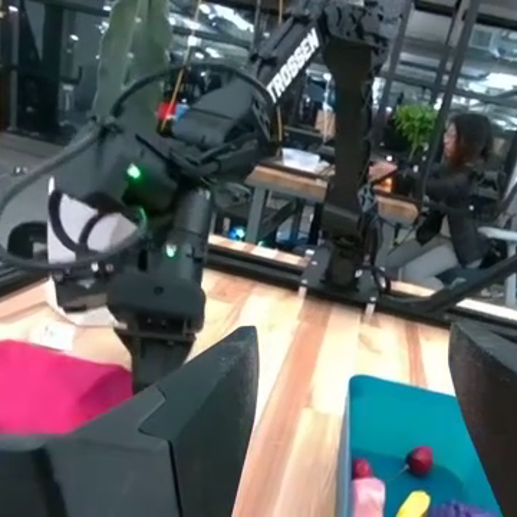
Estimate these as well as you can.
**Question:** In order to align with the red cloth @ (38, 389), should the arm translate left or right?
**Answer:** Left

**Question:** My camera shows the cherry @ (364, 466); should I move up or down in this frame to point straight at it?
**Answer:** Down

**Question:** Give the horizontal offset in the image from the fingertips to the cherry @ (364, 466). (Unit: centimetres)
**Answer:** Right by 3.2cm

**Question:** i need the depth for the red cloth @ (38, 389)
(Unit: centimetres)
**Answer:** ~38.5cm

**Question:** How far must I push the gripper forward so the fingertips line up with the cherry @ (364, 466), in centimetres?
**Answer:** ~19.0cm

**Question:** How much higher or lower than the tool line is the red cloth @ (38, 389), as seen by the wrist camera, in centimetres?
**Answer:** Down by 17.5cm

